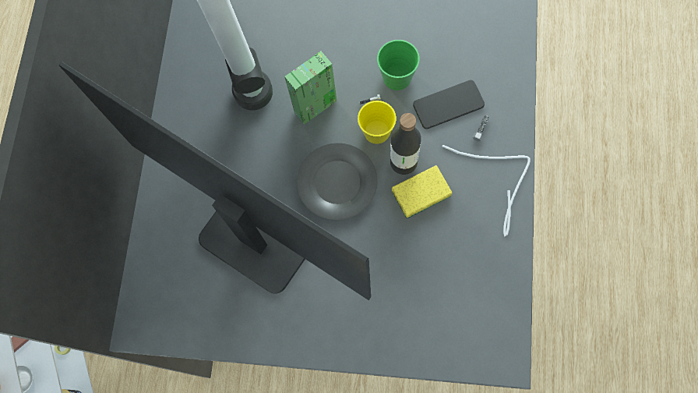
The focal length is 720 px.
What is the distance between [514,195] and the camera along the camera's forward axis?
5.053 feet

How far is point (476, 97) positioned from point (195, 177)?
2.185 ft

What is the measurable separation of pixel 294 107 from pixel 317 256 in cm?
45.5

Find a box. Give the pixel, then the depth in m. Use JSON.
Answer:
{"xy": [311, 87], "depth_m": 1.481}

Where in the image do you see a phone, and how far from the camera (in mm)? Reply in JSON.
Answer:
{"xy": [449, 104], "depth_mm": 1603}

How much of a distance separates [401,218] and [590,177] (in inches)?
49.04

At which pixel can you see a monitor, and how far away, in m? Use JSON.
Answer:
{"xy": [236, 207], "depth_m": 1.269}

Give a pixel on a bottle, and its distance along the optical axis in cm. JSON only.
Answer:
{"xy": [405, 145], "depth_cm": 141.9}

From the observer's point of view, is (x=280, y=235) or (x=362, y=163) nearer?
(x=280, y=235)

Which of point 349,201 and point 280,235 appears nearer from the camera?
point 280,235

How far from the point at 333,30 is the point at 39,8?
2.357 feet

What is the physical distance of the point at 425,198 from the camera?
60.04 inches

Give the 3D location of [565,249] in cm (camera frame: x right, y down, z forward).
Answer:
(73.8, 18.0, 246.7)

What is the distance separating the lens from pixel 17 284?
3.597 ft

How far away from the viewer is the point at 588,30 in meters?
2.703

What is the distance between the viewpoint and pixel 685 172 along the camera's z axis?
8.297ft

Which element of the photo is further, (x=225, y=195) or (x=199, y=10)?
(x=199, y=10)

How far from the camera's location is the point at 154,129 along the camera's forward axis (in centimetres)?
109.5

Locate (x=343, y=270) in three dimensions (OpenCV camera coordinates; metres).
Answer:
(-0.008, 0.124, 1.202)

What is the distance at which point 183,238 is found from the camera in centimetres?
154.6

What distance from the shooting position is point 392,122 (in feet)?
5.091
